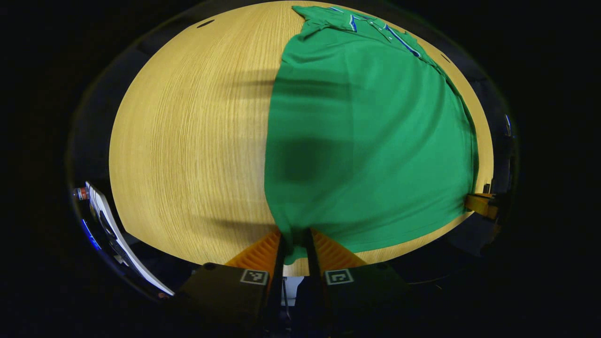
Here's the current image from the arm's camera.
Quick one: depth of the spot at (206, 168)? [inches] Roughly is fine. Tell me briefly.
The spot at (206, 168) appears at a camera distance of 5 inches.
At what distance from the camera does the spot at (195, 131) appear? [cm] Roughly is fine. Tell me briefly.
The camera sees the spot at (195, 131) at a depth of 12 centimetres.
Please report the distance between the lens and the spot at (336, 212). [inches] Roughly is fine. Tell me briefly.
In this image, the depth of the spot at (336, 212) is roughly 5 inches.
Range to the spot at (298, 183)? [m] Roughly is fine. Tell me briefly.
Looking through the camera, the spot at (298, 183) is about 0.13 metres away.
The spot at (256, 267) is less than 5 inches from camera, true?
yes
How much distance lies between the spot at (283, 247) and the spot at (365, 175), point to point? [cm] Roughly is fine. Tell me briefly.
Taking depth into account, the spot at (283, 247) and the spot at (365, 175) are 10 centimetres apart.
